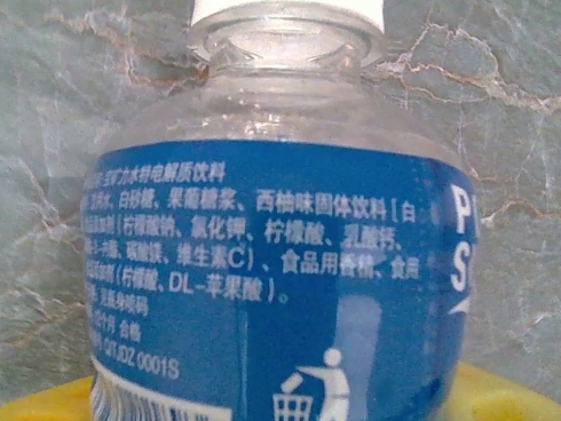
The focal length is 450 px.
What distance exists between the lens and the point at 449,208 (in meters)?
0.064

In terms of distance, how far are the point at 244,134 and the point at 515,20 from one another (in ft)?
0.409

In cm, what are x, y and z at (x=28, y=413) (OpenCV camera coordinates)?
(-4.1, 3.3, 6.9)

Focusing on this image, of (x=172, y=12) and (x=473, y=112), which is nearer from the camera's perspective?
(x=172, y=12)

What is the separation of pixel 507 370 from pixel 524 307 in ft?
0.068

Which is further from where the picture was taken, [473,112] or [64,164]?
[473,112]

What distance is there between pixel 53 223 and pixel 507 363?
14.0 centimetres

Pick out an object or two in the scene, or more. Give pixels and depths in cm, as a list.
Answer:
- blue-label bottle (282, 306): 5.4 cm

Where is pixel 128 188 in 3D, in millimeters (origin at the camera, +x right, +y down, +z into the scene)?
(-21, -3, 62)

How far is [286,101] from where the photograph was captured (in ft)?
0.223

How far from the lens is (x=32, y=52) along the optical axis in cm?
9.7

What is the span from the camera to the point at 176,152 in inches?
2.36

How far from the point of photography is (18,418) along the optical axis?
0.224 ft

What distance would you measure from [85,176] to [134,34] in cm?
3.6

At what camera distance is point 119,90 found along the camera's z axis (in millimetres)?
104

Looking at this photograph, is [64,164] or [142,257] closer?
[142,257]

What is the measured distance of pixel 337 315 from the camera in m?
0.055

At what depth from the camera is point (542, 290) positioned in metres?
0.150
